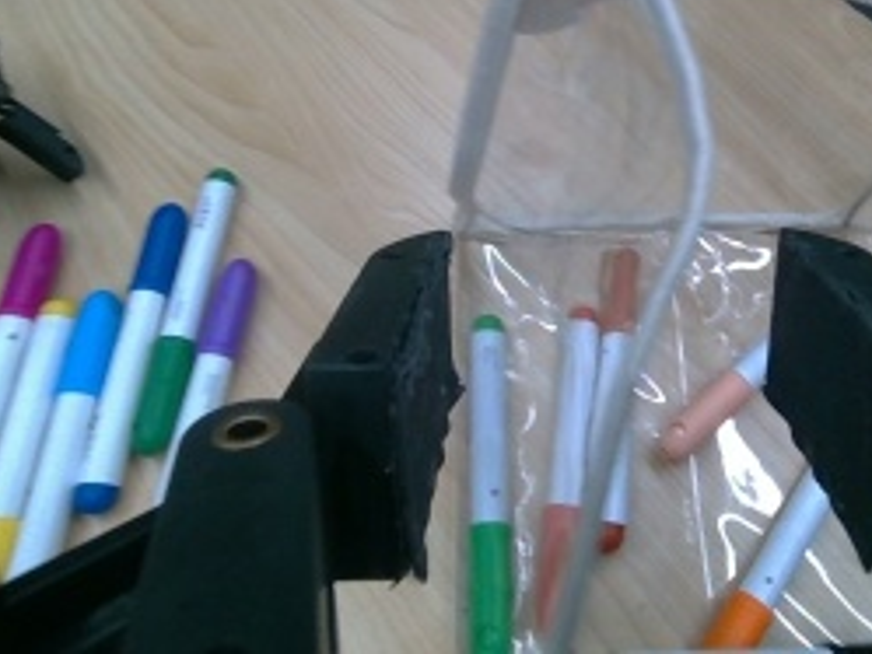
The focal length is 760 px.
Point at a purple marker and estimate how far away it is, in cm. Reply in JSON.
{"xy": [36, 260], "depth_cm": 32.4}
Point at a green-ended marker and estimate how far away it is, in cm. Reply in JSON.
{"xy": [169, 361], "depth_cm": 30.7}
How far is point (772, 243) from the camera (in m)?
0.385
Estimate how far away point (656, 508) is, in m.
0.311
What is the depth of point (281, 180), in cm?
37.5
